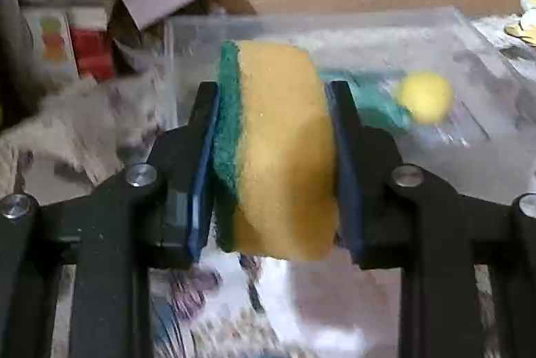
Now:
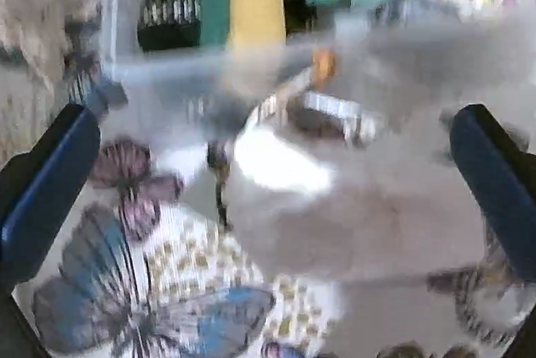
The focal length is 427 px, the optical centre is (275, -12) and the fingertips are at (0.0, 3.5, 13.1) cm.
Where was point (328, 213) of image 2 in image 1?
[336, 299]
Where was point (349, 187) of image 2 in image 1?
[349, 278]
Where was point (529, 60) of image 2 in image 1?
[507, 174]
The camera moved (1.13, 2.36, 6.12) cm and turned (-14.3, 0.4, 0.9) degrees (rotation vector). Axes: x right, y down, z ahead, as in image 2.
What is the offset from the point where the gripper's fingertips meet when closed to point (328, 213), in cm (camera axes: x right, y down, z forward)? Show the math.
Same point in image 1: (336, 299)
Lens distortion: too large to triangulate
Depth ≈ 13.6 cm
Right of the camera ≈ 1.9 cm
Down from the camera ≈ 8.0 cm
Offset = (right, down, depth) − fingertips = (1.9, 8.0, 13.6) − (0.0, 3.5, 13.1) = (1.9, 4.5, 0.5) cm
Between the fingers? no
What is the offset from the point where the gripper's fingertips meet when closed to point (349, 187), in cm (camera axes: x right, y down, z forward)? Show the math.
Same point in image 1: (349, 278)
Lens distortion: too large to triangulate
Depth ≈ 13.7 cm
Right of the camera ≈ 2.6 cm
Down from the camera ≈ 7.0 cm
Offset = (right, down, depth) − fingertips = (2.6, 7.0, 13.7) − (0.0, 3.5, 13.1) = (2.6, 3.5, 0.6) cm
Between the fingers? no
